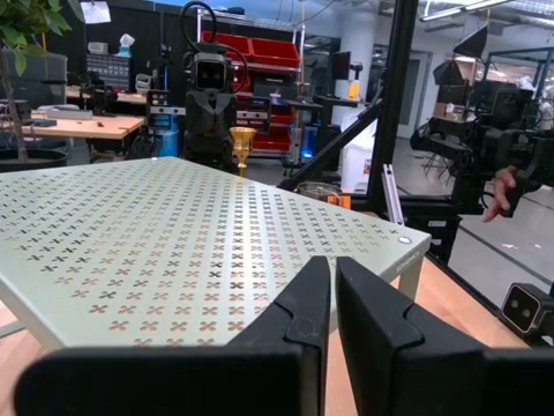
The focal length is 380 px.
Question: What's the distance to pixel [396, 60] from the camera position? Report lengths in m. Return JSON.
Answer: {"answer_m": 0.718}

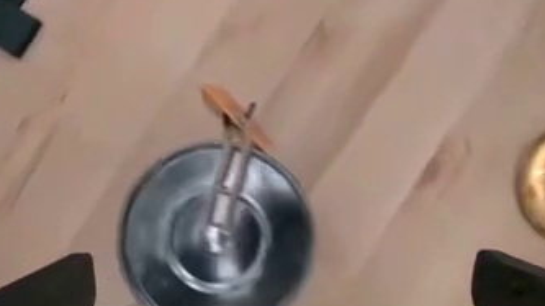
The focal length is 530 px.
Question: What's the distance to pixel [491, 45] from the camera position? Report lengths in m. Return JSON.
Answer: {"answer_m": 0.303}

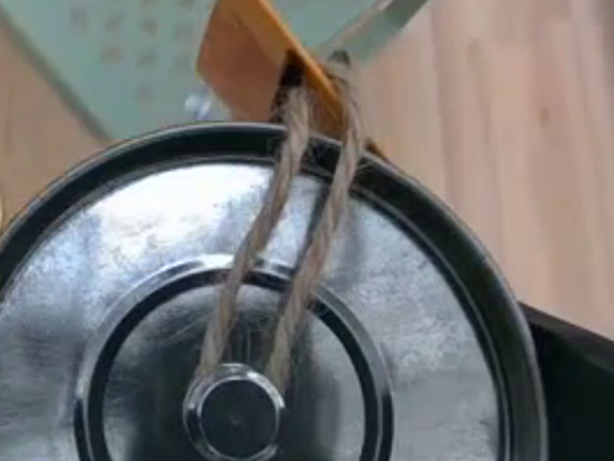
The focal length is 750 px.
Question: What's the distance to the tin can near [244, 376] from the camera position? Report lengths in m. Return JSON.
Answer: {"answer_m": 0.094}

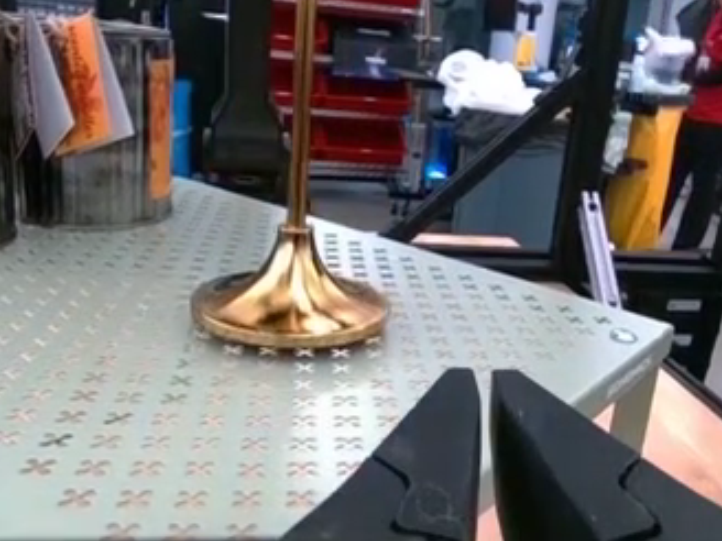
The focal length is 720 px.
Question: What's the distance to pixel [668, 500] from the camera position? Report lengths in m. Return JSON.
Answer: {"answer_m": 0.063}

